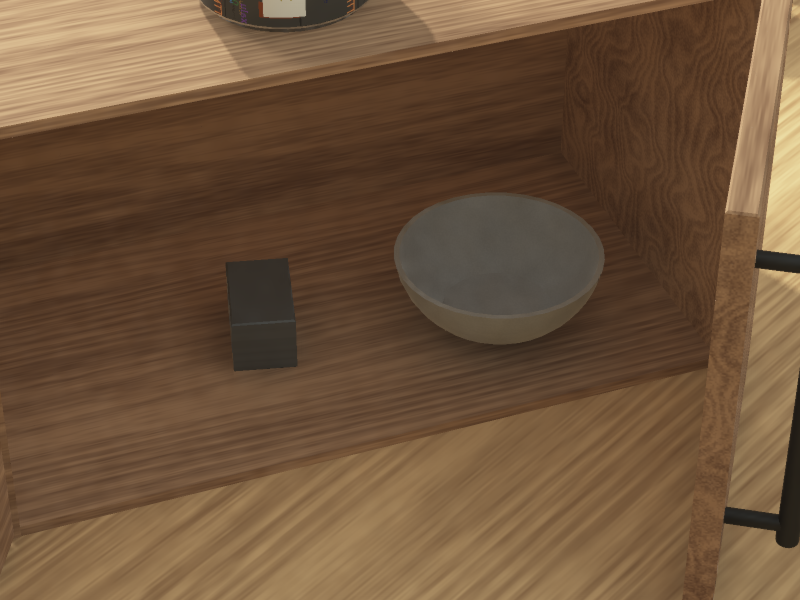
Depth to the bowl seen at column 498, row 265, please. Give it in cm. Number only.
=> 123.0
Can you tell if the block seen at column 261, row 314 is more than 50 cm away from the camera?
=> Yes.
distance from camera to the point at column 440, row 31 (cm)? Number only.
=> 100.1
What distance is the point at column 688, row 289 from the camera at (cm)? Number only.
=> 119.2
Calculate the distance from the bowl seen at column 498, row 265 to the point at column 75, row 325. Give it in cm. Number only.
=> 23.5
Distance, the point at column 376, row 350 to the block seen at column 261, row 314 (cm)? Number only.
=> 6.8
